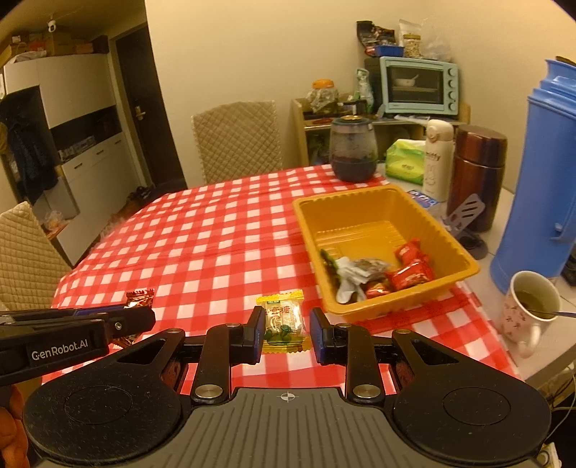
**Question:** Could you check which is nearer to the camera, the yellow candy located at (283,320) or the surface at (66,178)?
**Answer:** yellow candy located at (283,320)

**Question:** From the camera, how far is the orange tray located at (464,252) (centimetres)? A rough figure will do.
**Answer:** 31

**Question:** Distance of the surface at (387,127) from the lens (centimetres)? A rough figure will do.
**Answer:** 121

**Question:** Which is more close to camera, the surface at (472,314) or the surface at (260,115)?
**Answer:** surface at (472,314)

